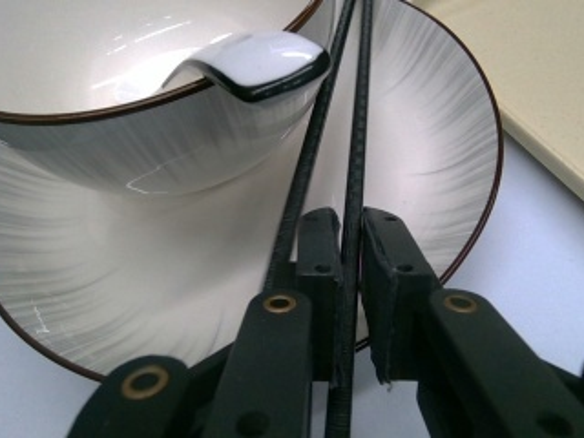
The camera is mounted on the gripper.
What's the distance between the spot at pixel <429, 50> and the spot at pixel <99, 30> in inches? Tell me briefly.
Roughly 5.0 inches.

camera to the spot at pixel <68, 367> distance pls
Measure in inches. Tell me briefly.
Depth: 4.1 inches.

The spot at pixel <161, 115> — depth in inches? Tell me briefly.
Close to 3.5 inches.

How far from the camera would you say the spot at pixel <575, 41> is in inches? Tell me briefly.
7.1 inches or so.

